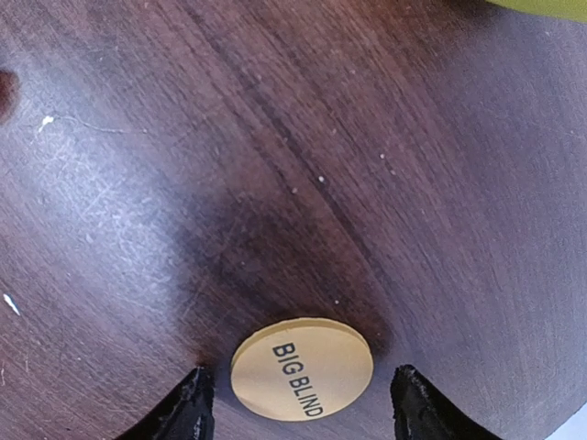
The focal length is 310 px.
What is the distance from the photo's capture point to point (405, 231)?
0.083 metres

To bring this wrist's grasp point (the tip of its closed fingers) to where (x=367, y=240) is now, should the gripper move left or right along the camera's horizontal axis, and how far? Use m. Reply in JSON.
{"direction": "right", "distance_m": 0.017}

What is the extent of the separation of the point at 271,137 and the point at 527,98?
0.081m

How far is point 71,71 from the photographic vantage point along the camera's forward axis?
0.193 ft

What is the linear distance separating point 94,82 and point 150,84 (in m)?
0.016

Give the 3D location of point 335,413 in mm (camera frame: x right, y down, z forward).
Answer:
(15, 77, 106)

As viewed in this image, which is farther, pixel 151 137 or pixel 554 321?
pixel 554 321

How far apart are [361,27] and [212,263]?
7.1cm

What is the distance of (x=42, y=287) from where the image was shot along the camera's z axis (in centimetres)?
7.6

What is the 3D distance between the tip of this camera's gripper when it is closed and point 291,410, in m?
0.013

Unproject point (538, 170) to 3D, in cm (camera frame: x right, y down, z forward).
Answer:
(8.1, -1.6, 8.3)

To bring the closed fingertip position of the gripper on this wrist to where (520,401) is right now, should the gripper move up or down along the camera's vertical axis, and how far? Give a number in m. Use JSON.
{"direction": "down", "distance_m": 0.056}

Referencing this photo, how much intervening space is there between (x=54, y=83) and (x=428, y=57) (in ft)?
0.322

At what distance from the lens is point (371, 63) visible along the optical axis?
6.8 centimetres

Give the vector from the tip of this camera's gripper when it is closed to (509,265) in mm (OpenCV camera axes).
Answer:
(74, -37, 1)

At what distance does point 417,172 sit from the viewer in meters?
0.078

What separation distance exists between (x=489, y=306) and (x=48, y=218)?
14.9 centimetres

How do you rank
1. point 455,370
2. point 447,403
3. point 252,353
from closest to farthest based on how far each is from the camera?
point 447,403
point 252,353
point 455,370

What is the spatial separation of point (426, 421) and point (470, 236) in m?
0.056

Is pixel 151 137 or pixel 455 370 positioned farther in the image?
pixel 455 370

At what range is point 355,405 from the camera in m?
0.105

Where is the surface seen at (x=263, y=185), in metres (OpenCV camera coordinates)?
(-0.008, -0.008, 0.075)

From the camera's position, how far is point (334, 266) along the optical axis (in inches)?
3.30

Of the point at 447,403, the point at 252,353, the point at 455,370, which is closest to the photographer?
the point at 447,403

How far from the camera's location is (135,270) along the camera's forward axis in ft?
0.255

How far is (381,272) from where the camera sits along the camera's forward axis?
3.39 inches

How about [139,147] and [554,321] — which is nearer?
[139,147]
